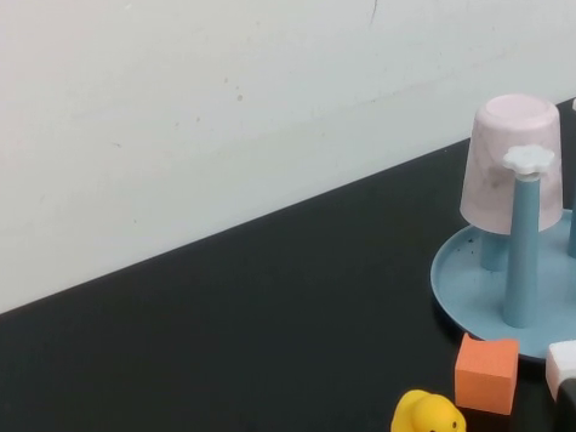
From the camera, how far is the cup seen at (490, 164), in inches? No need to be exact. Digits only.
19
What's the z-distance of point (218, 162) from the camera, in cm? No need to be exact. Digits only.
64
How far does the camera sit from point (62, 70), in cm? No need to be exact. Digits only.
55
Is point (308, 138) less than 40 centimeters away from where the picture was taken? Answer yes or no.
No
